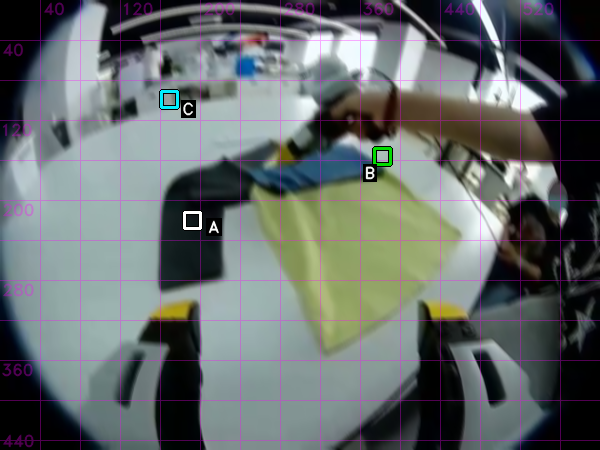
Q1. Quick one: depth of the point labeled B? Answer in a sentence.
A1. In this image, the depth of the point labeled B is roughly 53.8 centimetres.

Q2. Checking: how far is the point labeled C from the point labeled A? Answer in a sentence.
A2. In the real scene, the point labeled C and the point labeled A are separated by 214.8 centimetres, point to point.

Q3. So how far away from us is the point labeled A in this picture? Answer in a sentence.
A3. The camera is separated from the point labeled A by 25.0 centimetres.

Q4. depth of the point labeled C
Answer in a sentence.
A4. The point labeled C appears at a camera distance of 141.4 centimetres.

